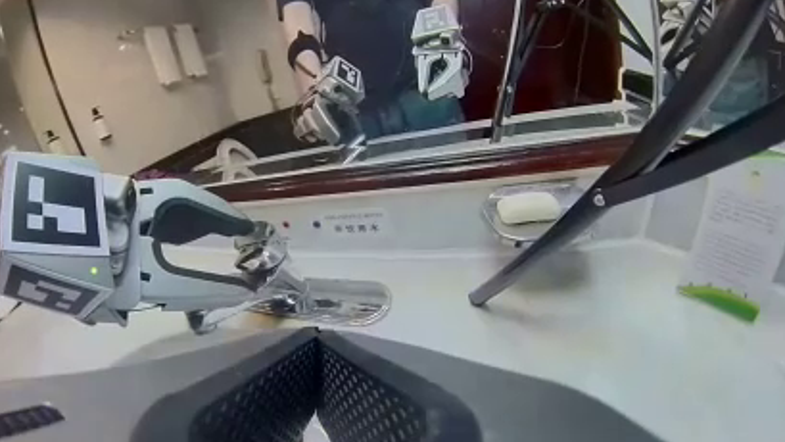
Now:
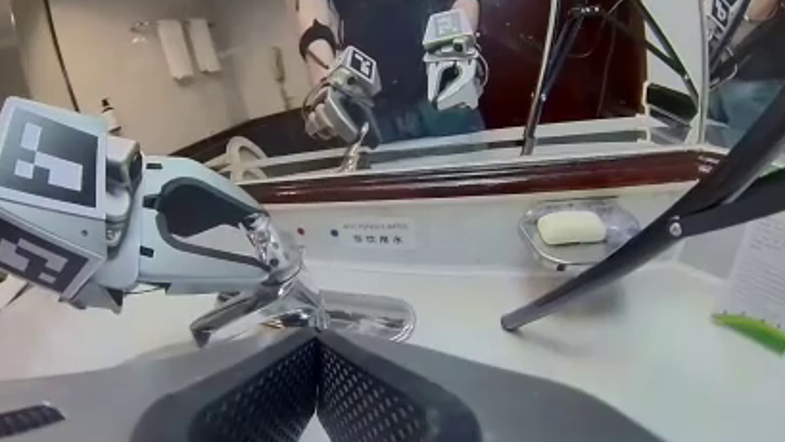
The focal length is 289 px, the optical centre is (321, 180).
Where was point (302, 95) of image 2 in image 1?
[290, 99]
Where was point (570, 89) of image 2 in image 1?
[545, 79]
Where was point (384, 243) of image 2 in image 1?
[362, 231]
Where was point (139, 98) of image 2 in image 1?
[128, 105]
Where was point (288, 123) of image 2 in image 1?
[277, 124]
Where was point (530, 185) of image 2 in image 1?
[494, 171]
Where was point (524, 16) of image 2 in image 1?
[496, 11]
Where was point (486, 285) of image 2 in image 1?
[456, 266]
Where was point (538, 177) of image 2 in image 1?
[500, 163]
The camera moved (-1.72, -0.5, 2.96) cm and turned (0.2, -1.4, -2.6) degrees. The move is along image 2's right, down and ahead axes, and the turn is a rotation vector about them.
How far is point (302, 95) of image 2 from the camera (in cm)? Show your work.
Match in image 1: (290, 99)
Lens distortion: small
Corrected for the turn = (290, 99) rotated by (-0.2, 1.4, 2.6) degrees = (301, 99)
Parallax in y = 99 − 95 = 4 px, too small to triangulate
Depth by eye ≈ 191.7 cm
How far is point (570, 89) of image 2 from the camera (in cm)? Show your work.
Match in image 1: (545, 79)
Lens distortion: too large to triangulate
Depth by eye ≈ 65.2 cm
